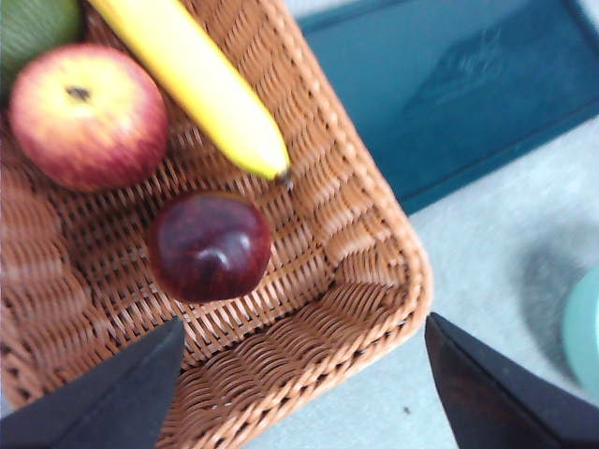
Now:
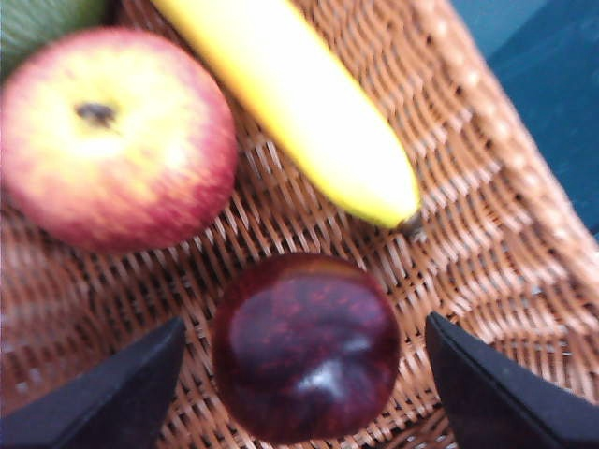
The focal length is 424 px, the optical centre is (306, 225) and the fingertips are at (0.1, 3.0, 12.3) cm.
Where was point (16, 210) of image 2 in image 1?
[12, 162]
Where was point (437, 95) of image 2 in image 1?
[299, 97]
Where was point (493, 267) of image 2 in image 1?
[337, 206]
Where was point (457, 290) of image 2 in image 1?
[320, 227]
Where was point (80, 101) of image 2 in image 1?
[69, 85]
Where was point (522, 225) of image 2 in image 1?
[348, 176]
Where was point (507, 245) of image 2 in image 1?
[342, 190]
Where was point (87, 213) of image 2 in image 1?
[71, 150]
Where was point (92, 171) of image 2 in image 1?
[76, 125]
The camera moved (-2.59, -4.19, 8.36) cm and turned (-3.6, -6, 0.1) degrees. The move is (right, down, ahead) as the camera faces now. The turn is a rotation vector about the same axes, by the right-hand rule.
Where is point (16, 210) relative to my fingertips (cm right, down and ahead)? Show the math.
Match in image 1: (12, 162)
Lens distortion: small
Corrected for the turn = (12, 162) rotated by (3.6, 6, -0.1) degrees = (71, 140)
Disparity in y = 140 - 210 = -70 px
Pixels from centre = 140 - 225 = -85 px
Depth = (focal length × move down - pixels from centre × move ahead) / disparity = (424 × (-4.19) - (-85) × 8.36) / (-70) = (-1776.56 - (-710.6)) / (-70) = -1065.96 / (-70) = 15.2 cm
Right of the camera = (x - centre x) × depth / focal length = (16 - 306) × 15.2 / 424 = -10.4 cm
Down from the camera = (y - centre y) × depth / focal length = (210 - 225) × 15.2 / 424 = -0.5 cm
Offset = (right, down, depth) - fingertips = (-10.4, -0.5, 15.2) - (0.1, 3.0, 12.3) = (-10.5, -3.5, 2.9) cm
Would closing now pinch that exact spot? no
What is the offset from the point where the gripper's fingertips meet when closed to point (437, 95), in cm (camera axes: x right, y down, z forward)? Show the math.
Match in image 1: (299, 97)
Lens distortion: small
Corrected for the turn = (299, 97) rotated by (3.6, 6, -0.1) degrees = (344, 67)
Disparity in x = 344 - 437 = -93 px
Pixels from centre = 344 - 306 = 38 px
Depth = (focal length × move right - pixels from centre × move ahead) / disparity = (424 × (-2.59) - 38 × 8.36) / (-93) = (-1098.16 - 317.68) / (-93) = -1415.84 / (-93) = 15.2 cm
Right of the camera = (x - centre x) × depth / focal length = (437 - 306) × 15.2 / 424 = 4.7 cm
Down from the camera = (y - centre y) × depth / focal length = (95 - 225) × 15.2 / 424 = -4.7 cm
Offset = (right, down, depth) - fingertips = (4.7, -4.7, 15.2) - (0.1, 3.0, 12.3) = (4.6, -7.7, 2.9) cm
Would closing now pinch that exact spot? no
